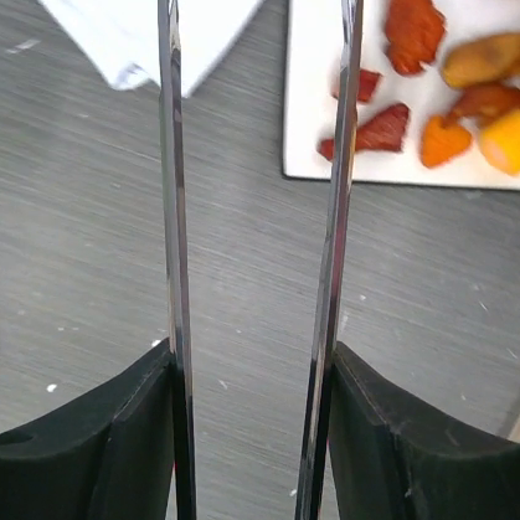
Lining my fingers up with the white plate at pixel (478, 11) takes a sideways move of 14 centimeters right.
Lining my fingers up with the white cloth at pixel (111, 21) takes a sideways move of 10 centimeters left.
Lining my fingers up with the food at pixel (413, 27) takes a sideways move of 10 centimeters right.
